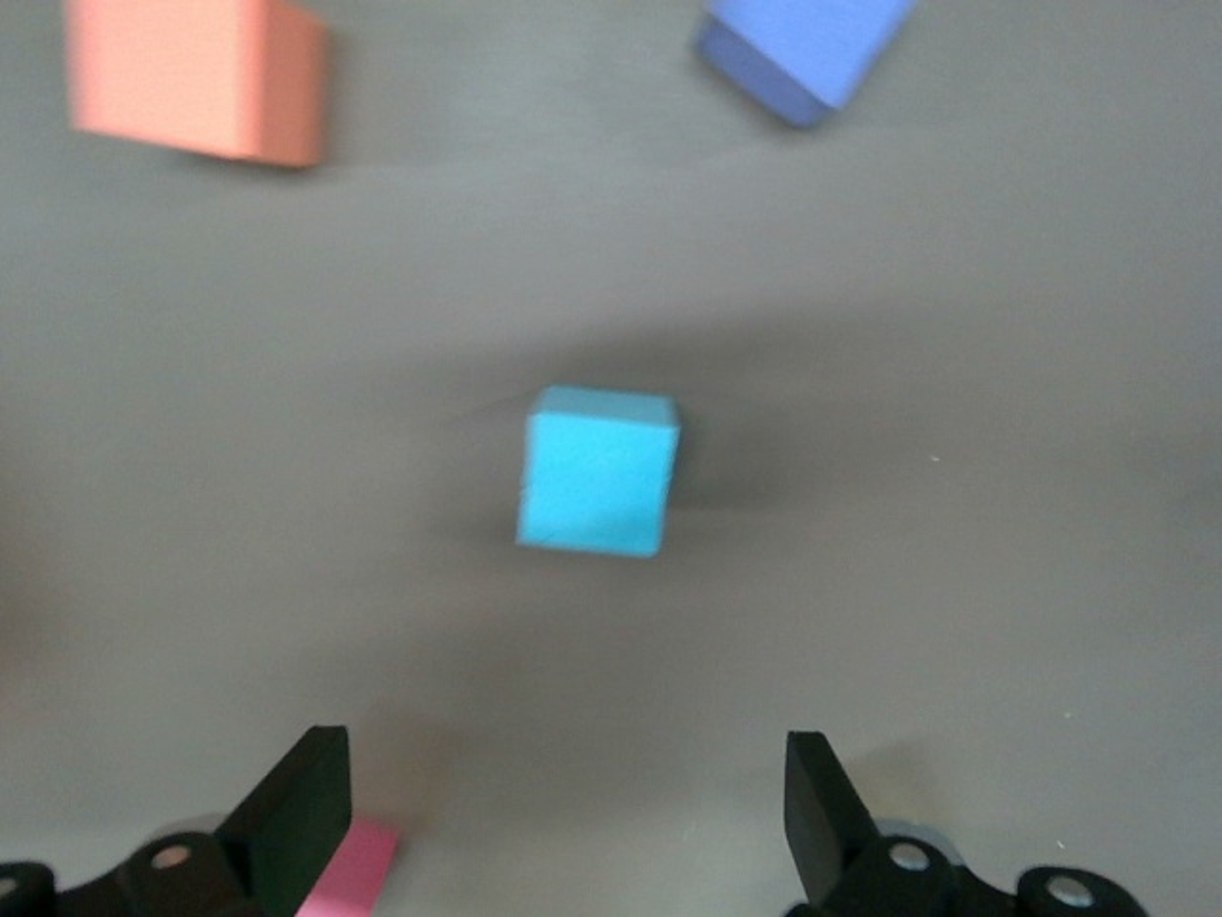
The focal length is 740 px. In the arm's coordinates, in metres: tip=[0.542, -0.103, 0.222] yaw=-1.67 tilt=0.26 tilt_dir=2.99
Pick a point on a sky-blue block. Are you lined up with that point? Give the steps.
Sky-blue block: at (600, 447)
Going straight down, the gripper lands at: (597, 480)
Gap right in the image ≈ 0.001 m
Gap up in the image ≈ 0.015 m
Image right, in the arm's axes = (cos(yaw), sin(yaw)) = (cos(-1.67), sin(-1.67)) = (-0.099, -0.995)
Image up, in the arm's axes = (-sin(yaw), cos(yaw)) = (0.995, -0.099)
Move = gap right × image right + gap up × image up = 0.001 × (-0.099, -0.995) + 0.015 × (0.995, -0.099) = (0.015, -0.002) m
New position = tip + move = (0.542, -0.103) + (0.015, -0.002) = (0.557, -0.105) m
Length of the move = √(0.015² + (-0.002)²) = 0.015 m
Lined up (within 0.02 m)? 0.015 < 0.02, so yes
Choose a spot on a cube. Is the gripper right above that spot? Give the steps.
Cube: at (350, 883)
Going straight down, the gripper lands at: (597, 480)
Gap right in the image ≈ -0.148 m
Gap up in the image ≈ -0.247 m
Image right, in the arm's axes = (cos(yaw), sin(yaw)) = (cos(-1.67), sin(-1.67)) = (-0.099, -0.995)
Image up, in the arm's axes = (-sin(yaw), cos(yaw)) = (0.995, -0.099)
Move = gap right × image right + gap up × image up = -0.148 × (-0.099, -0.995) + (-0.247) × (0.995, -0.099) = (-0.231, 0.172) m
New position = tip + move = (0.542, -0.103) + (-0.231, 0.172) = (0.311, 0.069) m
Length of the move = √((-0.231)² + 0.172²) = 0.288 m
Lined up (within 0.02 m)? 0.288 ≥ 0.02, so no
